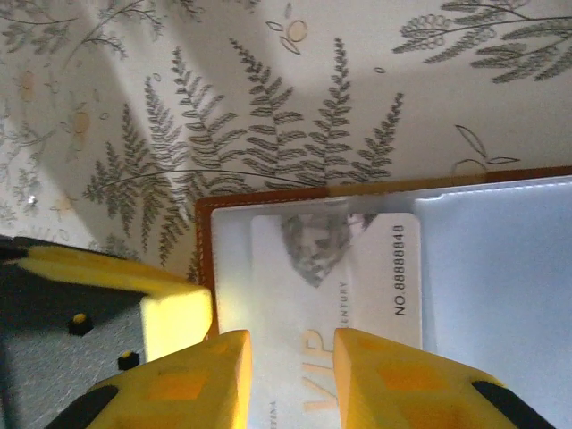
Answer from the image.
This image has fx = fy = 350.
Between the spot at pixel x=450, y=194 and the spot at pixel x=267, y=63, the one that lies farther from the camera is the spot at pixel x=267, y=63.
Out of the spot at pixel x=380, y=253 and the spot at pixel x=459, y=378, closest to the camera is the spot at pixel x=459, y=378.
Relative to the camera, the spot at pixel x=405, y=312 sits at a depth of 4 inches.
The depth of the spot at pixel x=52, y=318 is 3 inches.
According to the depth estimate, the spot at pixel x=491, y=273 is 4 inches from the camera.
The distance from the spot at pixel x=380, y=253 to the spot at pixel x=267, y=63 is 3 inches.
